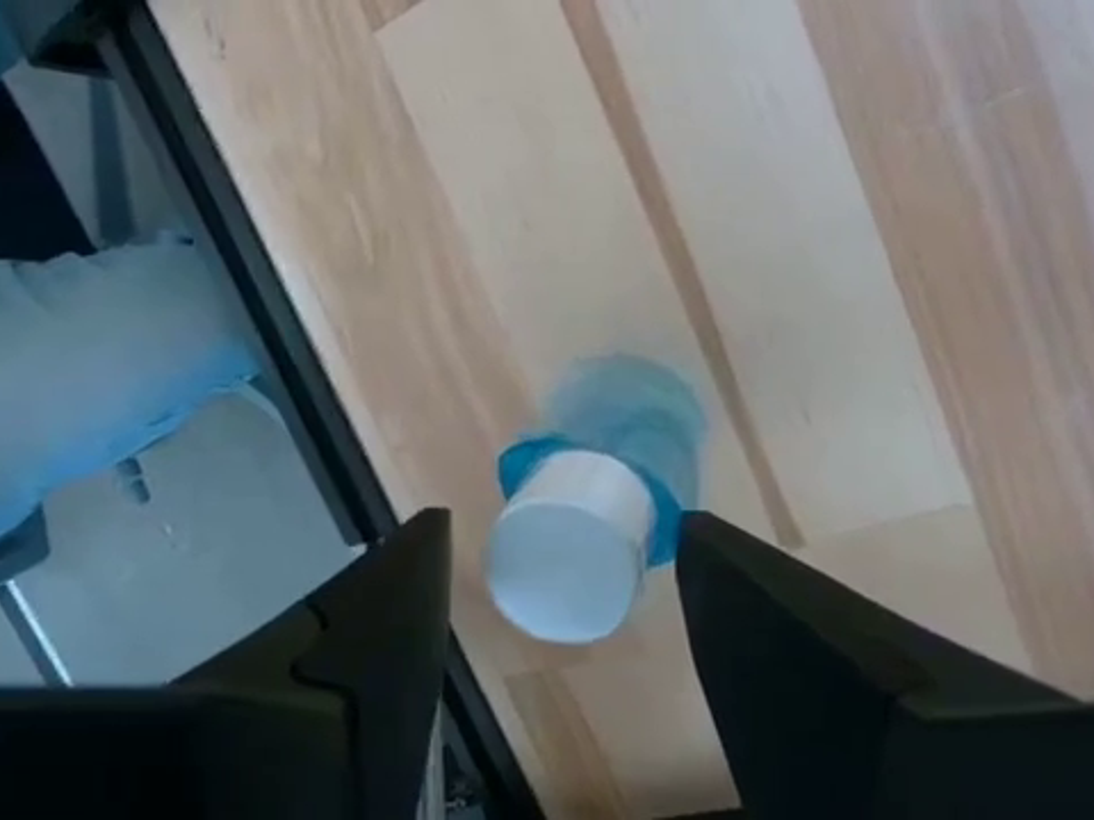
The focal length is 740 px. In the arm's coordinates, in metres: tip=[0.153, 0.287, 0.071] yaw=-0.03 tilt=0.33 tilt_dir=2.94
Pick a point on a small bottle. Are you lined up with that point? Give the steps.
Small bottle: at (584, 522)
Where the gripper would land: (565, 538)
Gap right in the picture ≈ 0.004 m
Gap up in the picture ≈ 0.004 m
Picture right, in the arm's axes = (cos(yaw), sin(yaw)) = (cos(-0.03), sin(-0.03)) = (1.000, -0.030)
Picture up, in the arm's axes = (-sin(yaw), cos(yaw)) = (0.030, 1.000)
Move = gap right × picture right + gap up × picture up = 0.004 × (1.000, -0.030) + 0.004 × (0.030, 1.000) = (0.004, 0.004) m
New position = tip + move = (0.153, 0.287) + (0.004, 0.004) = (0.157, 0.291) m
Distance to move = √(0.004² + 0.004²) = 0.006 m
Lined up (within 0.02 m)? 0.006 < 0.02, so yes
